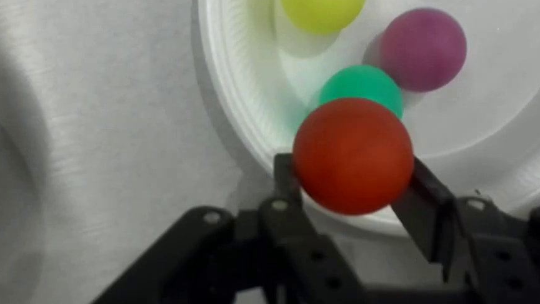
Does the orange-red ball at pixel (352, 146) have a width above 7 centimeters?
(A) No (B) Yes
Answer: A
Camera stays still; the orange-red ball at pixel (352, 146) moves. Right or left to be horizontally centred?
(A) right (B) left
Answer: B
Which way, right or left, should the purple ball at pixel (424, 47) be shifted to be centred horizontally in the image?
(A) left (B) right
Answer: A
